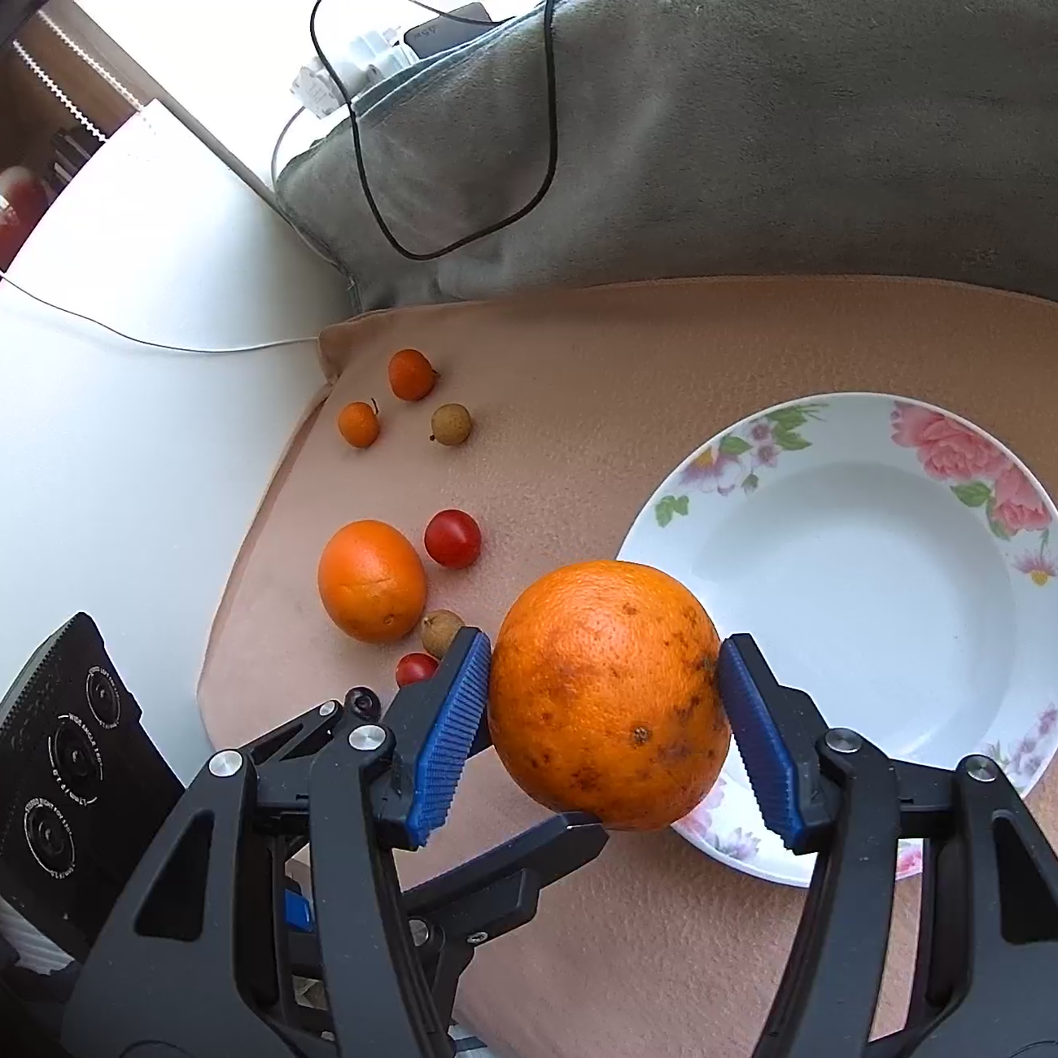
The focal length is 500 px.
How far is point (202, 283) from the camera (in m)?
0.318
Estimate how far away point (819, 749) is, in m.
0.073
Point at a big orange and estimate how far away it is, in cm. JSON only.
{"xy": [606, 718], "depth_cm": 10.1}
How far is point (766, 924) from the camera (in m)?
0.131
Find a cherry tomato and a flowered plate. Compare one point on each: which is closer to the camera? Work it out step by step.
Cherry tomato: at (453, 541), depth ~ 26.2 cm
Flowered plate: at (896, 563), depth ~ 16.9 cm
Comparison: 16.9 < 26.2
Closer: flowered plate
